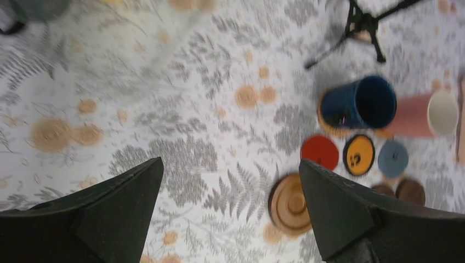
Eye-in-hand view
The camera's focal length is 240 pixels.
In the photo, the pink cup at (426, 113) is found to the right of the gripper.
The axial distance from the jaws to the pink cup at (426, 113) is 0.190 m.
The red coaster at (318, 150) lies roughly 0.332 m from the fingertips.
The side of the gripper that the navy cup at (363, 93) is on is the right.
Centering the tool tip on the cork coaster at (288, 210) calls for a sideways translation of 0.097 m to the right.
